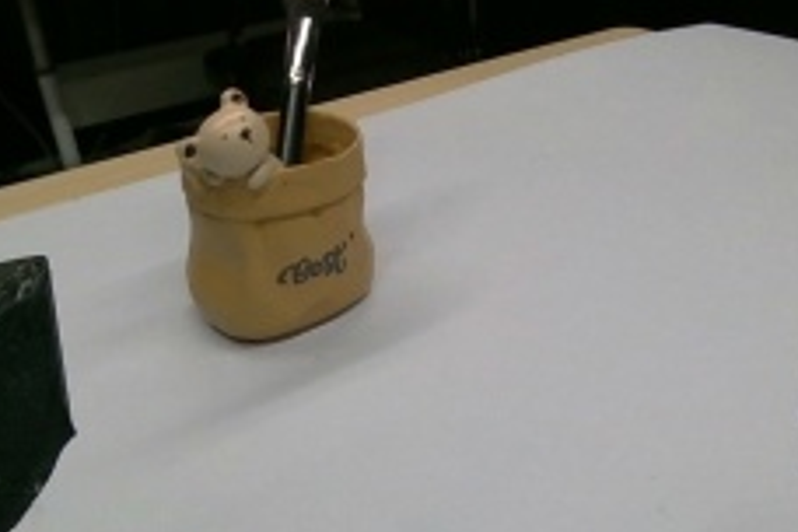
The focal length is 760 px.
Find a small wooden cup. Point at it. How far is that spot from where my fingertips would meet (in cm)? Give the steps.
Where the fingertips would meet: pixel (452, 293), depth: about 11.2 cm
Small wooden cup: pixel (278, 236), depth: about 30.1 cm
Forward = object depth - fingertip depth = 30.1 - 11.2 = 18.9 cm
Right of the fingertips: about -5.2 cm
Down from the fingertips: about -1.9 cm
Total distance = sqrt(forward^2 + right^2 + down^2) = sqrt(18.9^2 + (-5.2)^2 + (-1.9)^2) = 19.7 cm
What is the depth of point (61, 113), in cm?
156.5
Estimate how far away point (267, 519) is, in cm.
24.2
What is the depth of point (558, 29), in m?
1.664
